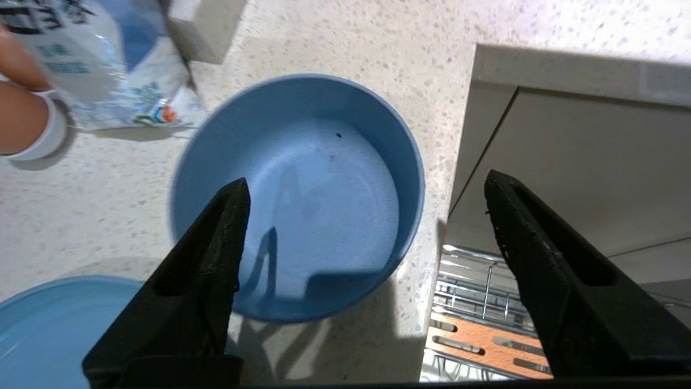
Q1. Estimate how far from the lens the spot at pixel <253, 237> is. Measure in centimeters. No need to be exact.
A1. The camera is 21 cm from the spot at pixel <253, 237>.

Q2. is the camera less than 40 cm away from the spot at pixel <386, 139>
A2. yes

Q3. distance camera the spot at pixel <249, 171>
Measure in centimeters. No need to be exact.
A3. It's roughly 21 cm from the lens.

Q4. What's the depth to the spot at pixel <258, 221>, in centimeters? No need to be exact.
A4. Estimated at 21 cm.

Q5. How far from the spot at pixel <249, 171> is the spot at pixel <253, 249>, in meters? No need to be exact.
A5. I'd say 0.05 m.

